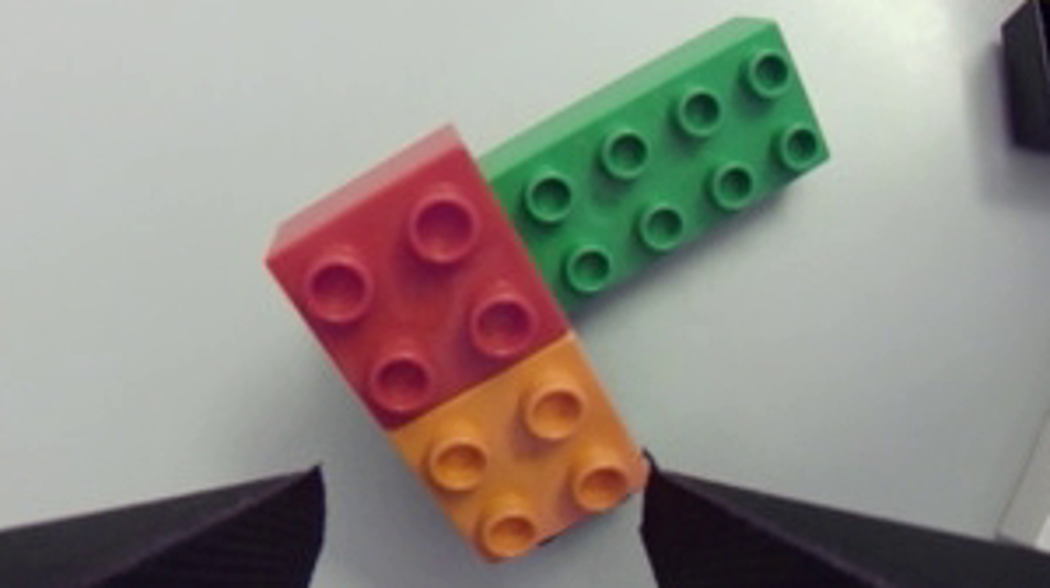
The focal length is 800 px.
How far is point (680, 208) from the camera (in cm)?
14.3
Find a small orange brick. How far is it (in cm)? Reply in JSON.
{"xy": [526, 460], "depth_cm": 11.6}
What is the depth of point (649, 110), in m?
0.141
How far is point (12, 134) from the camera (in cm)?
19.9
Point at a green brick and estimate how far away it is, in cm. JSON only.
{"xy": [666, 152], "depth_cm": 14.3}
